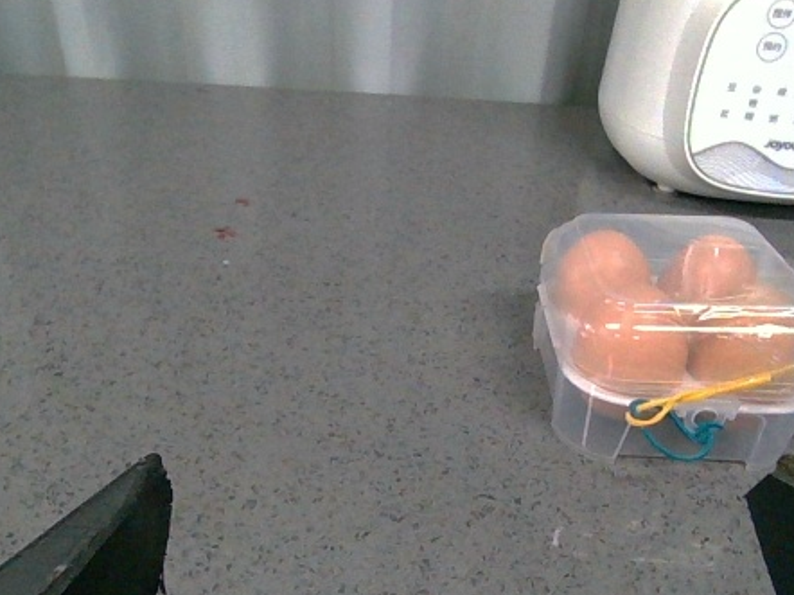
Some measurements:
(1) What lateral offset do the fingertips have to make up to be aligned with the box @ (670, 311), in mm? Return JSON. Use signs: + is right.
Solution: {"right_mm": 90}
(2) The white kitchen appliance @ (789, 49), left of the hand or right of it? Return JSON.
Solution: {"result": "right"}
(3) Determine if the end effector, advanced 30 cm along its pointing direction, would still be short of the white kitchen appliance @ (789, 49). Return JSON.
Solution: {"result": true}
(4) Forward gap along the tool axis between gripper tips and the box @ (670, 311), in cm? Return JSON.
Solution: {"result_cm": 14.7}
